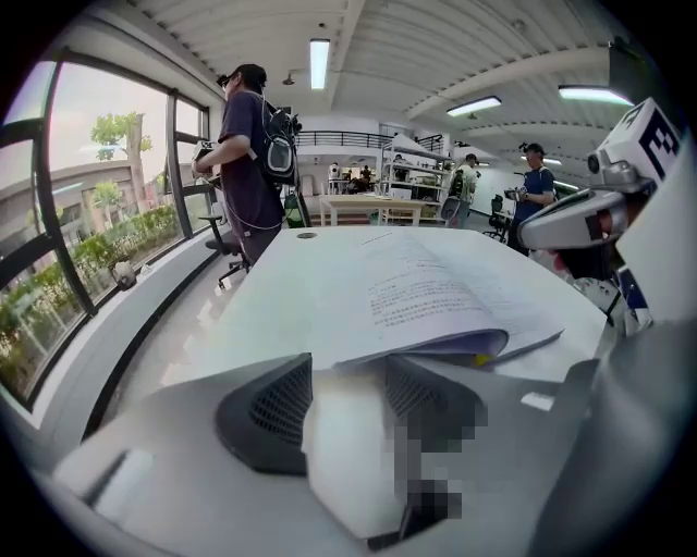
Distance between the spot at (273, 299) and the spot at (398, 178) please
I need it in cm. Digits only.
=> 429.5
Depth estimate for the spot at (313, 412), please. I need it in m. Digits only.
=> 0.096
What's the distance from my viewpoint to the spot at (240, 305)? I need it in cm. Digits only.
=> 19.6
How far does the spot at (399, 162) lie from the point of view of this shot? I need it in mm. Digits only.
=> 3340
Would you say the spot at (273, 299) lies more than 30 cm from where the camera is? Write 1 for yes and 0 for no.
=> 0
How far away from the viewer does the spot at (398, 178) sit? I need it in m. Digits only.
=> 3.534
